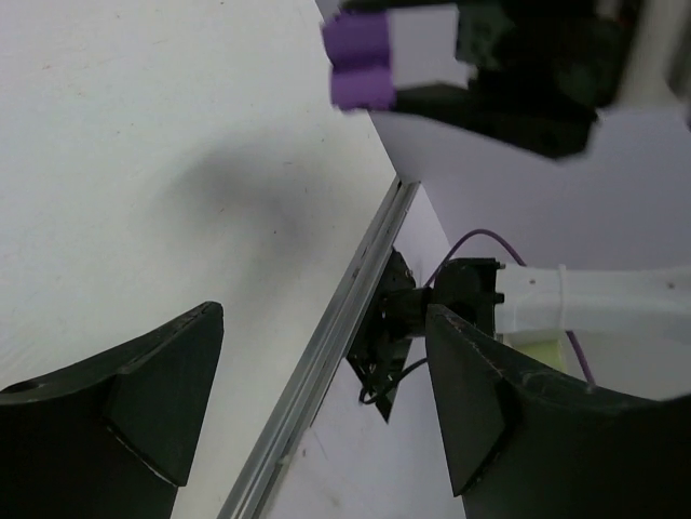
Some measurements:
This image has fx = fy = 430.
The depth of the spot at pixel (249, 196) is 39.0 cm.
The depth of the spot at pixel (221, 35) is 39.5 cm.
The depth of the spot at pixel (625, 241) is 68.6 cm.
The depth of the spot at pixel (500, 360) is 9.1 cm.
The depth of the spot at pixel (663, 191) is 61.8 cm.
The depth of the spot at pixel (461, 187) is 72.6 cm.
